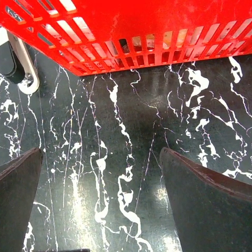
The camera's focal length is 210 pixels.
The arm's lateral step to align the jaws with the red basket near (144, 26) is 0.040 metres right.
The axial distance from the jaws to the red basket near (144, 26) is 0.117 metres.
